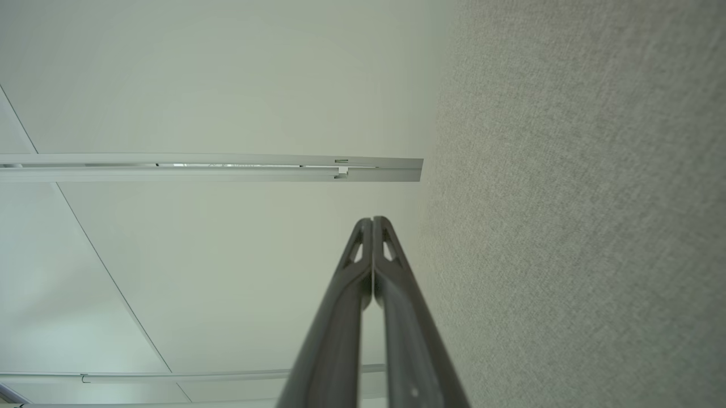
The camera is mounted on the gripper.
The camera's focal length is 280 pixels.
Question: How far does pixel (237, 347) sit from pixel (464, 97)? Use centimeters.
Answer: 128.7 centimeters

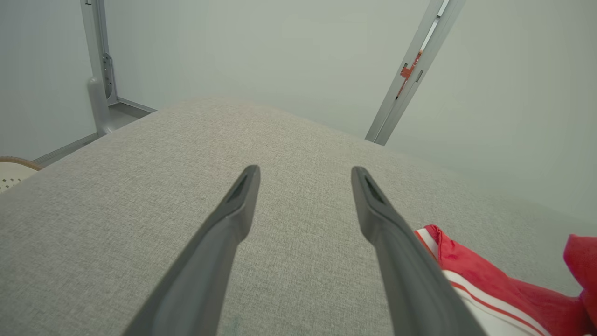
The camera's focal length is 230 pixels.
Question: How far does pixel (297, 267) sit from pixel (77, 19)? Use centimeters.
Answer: 75.8 centimeters

